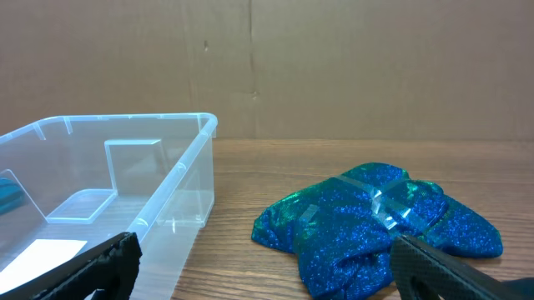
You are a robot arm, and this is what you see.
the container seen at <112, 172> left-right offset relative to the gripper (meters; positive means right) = -0.25
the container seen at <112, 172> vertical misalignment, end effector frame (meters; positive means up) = -0.15
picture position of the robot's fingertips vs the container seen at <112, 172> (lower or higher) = lower
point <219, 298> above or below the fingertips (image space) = below
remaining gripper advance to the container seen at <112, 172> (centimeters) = 31
